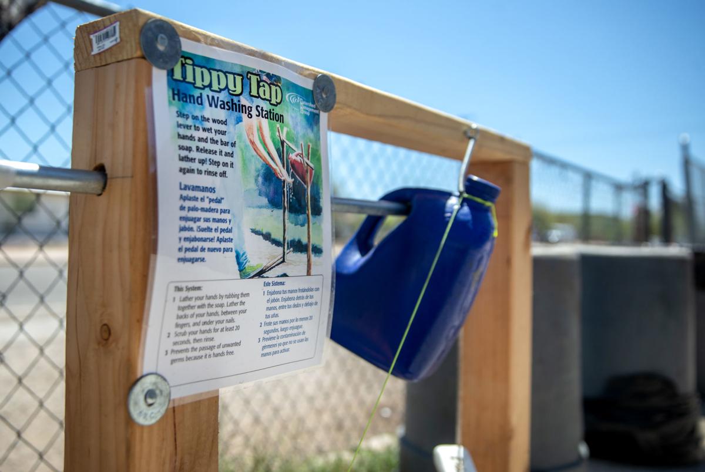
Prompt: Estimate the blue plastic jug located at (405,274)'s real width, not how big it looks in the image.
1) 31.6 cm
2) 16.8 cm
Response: 2

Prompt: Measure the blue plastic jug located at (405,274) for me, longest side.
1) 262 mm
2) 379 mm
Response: 1

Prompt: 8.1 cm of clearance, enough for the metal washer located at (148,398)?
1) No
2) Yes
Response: 2

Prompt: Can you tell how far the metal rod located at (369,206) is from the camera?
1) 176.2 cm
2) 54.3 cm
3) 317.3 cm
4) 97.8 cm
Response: 4

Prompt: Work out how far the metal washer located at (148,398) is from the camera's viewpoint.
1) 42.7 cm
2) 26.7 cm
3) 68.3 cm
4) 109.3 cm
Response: 3

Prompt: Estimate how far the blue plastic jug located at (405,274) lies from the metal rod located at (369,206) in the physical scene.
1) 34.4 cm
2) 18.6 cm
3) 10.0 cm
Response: 3

